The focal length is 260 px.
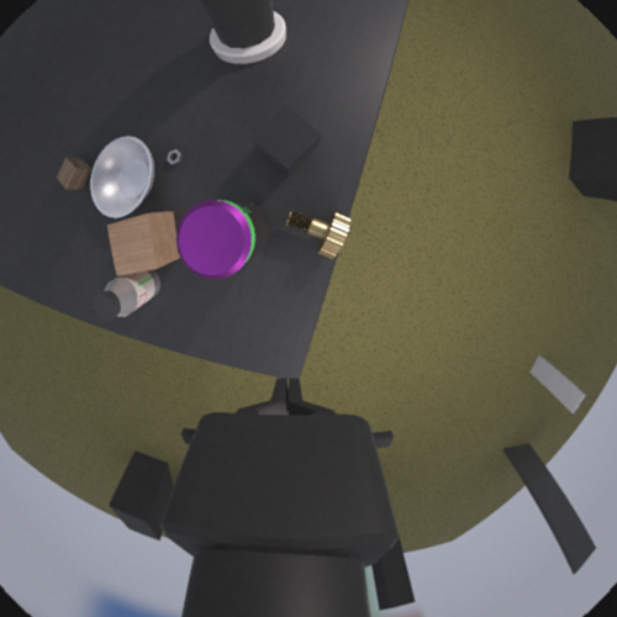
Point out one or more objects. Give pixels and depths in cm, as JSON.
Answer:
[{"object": "cube", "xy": [143, 242], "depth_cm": 21.8}, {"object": "bolt", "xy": [322, 231], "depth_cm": 24.8}, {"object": "block", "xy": [73, 173], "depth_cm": 19.6}, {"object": "bowl", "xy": [122, 177], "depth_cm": 23.3}, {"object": "nut", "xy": [172, 154], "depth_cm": 23.0}, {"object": "bottle", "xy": [126, 294], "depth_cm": 22.4}]

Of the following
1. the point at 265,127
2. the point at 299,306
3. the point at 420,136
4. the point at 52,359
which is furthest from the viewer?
the point at 52,359

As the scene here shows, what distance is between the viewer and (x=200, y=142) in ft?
0.763

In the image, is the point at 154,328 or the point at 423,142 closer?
the point at 154,328

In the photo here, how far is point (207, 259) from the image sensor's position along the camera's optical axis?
155 millimetres

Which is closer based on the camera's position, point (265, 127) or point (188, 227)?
point (188, 227)

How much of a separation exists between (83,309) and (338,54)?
0.508 m

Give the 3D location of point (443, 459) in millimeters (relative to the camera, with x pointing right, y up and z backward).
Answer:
(1051, -1170, -1554)

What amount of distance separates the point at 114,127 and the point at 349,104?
11.93 inches

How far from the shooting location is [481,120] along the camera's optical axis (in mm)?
734

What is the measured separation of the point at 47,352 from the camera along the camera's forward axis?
107.8cm

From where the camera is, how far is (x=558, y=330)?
1171mm

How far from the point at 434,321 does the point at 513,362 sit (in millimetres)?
777

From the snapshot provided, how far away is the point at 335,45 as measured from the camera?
18.9 centimetres

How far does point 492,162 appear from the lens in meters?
0.809

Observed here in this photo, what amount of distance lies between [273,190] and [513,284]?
4.438ft

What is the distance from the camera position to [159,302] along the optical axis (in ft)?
0.994

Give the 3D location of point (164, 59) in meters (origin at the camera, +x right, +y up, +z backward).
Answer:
(-0.183, 0.320, -0.178)
